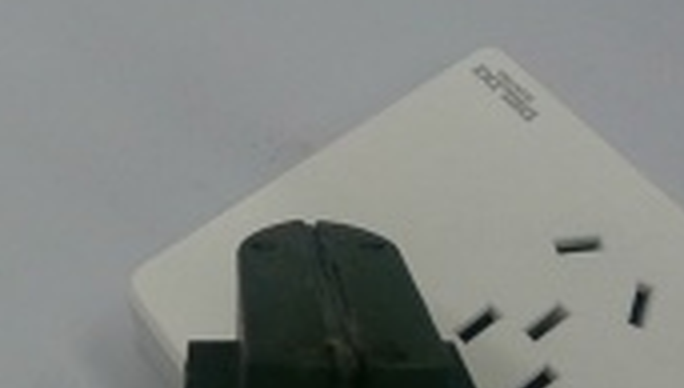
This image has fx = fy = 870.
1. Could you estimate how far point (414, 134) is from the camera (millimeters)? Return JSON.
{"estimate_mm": 161}
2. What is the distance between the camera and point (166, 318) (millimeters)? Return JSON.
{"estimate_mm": 138}
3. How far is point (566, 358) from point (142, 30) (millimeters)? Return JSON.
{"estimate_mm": 121}
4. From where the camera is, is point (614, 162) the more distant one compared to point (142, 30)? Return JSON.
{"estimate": false}
